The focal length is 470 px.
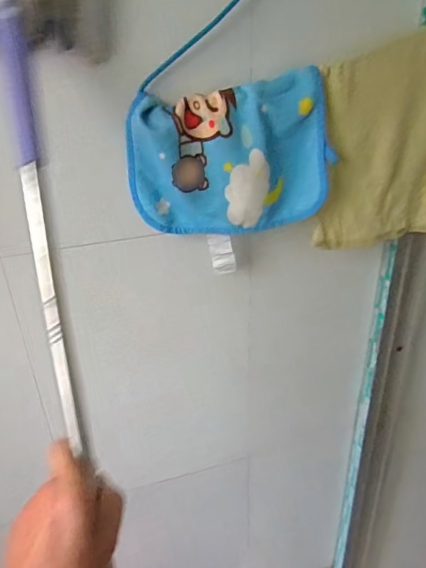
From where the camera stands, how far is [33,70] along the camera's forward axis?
411 millimetres

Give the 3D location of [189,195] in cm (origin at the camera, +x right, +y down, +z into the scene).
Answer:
(-2.7, -10.1, 53.6)

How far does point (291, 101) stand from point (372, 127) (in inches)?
4.47

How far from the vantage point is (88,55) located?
1.473ft

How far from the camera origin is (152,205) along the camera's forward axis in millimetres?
547

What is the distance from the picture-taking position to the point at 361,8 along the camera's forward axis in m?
0.541

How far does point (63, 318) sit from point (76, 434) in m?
0.093

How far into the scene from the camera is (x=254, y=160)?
0.511 meters

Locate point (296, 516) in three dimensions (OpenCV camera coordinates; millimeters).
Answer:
(219, 607, 1244)

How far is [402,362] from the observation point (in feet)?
2.705

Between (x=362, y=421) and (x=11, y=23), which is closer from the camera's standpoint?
(x=11, y=23)

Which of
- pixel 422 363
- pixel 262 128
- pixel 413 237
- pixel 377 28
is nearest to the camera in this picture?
pixel 262 128

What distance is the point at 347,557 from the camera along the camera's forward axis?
1.088 metres

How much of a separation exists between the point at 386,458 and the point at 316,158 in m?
0.716

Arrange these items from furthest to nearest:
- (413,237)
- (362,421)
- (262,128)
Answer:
(362,421) → (413,237) → (262,128)

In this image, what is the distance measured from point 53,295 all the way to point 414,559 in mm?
1515

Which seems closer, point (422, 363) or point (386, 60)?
point (386, 60)

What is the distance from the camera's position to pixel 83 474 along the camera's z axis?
1.217 feet

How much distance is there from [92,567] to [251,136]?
0.415m

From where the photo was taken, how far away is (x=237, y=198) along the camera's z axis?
1.742 feet

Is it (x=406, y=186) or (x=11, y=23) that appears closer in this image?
(x=11, y=23)

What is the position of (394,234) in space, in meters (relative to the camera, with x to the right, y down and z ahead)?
(0.248, -0.068, 0.633)

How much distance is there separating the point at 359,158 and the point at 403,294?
26.8cm
